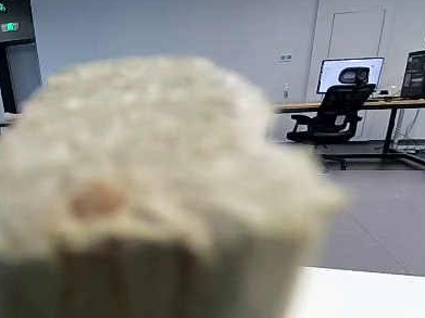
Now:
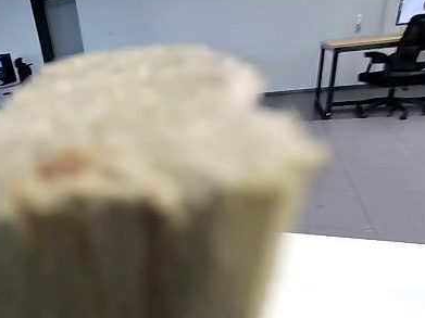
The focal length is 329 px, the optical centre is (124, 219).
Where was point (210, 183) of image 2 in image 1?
moved
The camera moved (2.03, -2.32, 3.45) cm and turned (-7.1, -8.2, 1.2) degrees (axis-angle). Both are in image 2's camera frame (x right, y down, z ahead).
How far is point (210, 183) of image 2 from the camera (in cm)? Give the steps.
In image 1: it moved, so can't triangulate
Depth ≈ 4.4 cm
